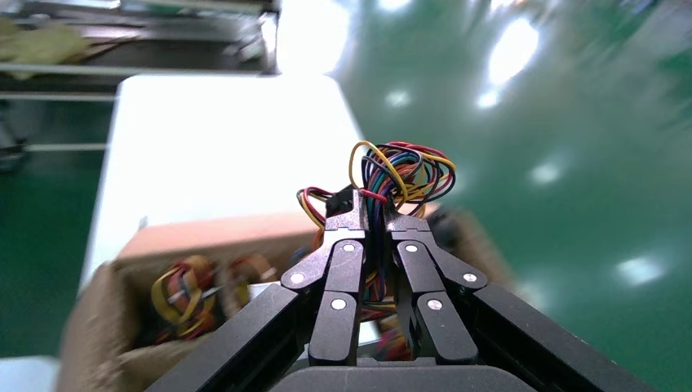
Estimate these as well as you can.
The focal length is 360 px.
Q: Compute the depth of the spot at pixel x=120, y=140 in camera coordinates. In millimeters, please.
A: 811 millimeters
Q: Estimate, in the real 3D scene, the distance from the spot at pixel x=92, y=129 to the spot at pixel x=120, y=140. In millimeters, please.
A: 1233 millimeters
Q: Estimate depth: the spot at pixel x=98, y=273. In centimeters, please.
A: 31.9 centimeters
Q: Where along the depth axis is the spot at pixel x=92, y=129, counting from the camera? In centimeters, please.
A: 176.2 centimeters
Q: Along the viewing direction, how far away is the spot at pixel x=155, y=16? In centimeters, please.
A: 178.2 centimeters
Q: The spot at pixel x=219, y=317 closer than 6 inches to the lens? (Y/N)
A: N
